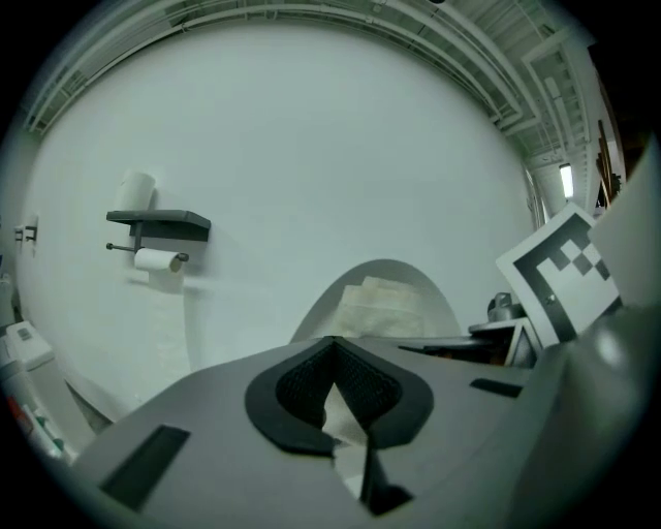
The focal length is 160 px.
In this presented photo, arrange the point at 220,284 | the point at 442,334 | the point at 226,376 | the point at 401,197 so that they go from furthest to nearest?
the point at 401,197
the point at 220,284
the point at 442,334
the point at 226,376

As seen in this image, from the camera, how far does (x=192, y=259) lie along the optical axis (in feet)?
0.96

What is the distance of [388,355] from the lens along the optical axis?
0.08m

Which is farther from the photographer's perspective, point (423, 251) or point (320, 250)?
point (423, 251)

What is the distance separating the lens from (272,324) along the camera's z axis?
0.33 metres

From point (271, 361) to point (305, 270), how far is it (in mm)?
282

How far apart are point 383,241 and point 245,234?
1.123 ft

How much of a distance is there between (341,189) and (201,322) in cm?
47.4

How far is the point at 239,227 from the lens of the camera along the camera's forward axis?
0.32m

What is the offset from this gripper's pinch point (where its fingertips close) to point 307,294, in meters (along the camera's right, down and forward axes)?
(-0.063, 0.017, 0.241)

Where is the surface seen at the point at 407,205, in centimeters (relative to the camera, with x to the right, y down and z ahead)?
(22.8, -17.7, 42.2)

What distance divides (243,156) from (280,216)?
19.6 cm

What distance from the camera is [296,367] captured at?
69 millimetres

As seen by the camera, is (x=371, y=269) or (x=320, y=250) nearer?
(x=371, y=269)

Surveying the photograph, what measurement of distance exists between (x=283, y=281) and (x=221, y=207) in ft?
0.76

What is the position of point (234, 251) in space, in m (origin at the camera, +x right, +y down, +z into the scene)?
(-0.215, -0.029, 0.317)

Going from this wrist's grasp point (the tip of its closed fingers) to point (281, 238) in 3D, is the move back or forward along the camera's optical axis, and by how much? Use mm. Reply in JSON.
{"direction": "forward", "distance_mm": 231}

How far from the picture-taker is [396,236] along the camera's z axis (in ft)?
1.34

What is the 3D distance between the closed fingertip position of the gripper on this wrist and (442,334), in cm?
27.8

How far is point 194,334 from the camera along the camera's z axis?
0.943ft

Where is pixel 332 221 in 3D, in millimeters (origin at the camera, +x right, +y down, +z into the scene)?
(2, -103, 368)

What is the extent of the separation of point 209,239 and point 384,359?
399 millimetres

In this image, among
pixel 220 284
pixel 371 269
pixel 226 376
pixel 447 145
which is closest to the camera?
pixel 226 376

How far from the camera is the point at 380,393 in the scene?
2.44 inches

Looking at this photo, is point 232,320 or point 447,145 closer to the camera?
point 232,320

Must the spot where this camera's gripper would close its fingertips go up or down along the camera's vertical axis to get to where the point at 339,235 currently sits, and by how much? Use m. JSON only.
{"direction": "up", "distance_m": 0.124}

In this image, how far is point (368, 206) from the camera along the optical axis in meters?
0.39
